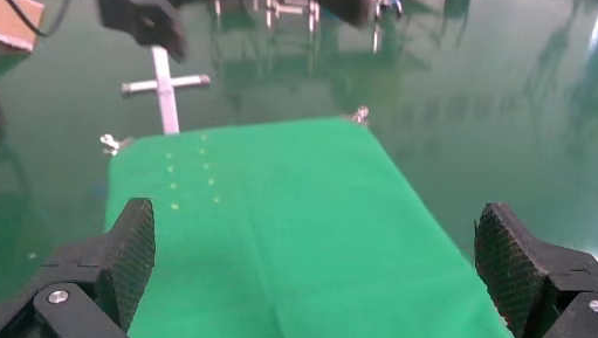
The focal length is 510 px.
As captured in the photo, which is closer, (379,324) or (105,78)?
(379,324)

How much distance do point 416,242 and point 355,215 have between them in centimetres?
12.2

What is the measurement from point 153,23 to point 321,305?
22.68 inches

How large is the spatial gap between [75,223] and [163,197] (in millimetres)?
1084

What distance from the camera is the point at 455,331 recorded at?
0.72m

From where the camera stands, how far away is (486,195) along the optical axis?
2.17 meters

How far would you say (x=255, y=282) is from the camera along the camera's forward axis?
803 millimetres

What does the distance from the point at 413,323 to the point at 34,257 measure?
4.939 ft

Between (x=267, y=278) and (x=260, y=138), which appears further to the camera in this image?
(x=260, y=138)

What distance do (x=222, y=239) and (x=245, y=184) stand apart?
0.545 feet

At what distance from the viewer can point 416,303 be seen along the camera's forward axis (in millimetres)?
761

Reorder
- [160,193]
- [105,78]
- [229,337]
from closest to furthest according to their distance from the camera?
[229,337] → [160,193] → [105,78]

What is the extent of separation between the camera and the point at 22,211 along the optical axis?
1966 millimetres

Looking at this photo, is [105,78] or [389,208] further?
[105,78]

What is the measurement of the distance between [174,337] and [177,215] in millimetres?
279

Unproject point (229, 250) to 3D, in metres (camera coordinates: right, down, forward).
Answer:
(-0.119, 0.141, 0.867)

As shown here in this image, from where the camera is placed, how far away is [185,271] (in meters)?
0.83

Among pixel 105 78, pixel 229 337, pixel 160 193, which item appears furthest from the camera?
pixel 105 78

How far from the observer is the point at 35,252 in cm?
177.8

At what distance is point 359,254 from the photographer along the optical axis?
852 mm

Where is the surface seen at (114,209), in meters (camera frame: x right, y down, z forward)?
(-0.356, 0.079, 0.969)

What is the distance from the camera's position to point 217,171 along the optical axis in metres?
1.07

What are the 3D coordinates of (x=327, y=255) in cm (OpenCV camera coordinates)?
(4.6, 14.5, 85.0)
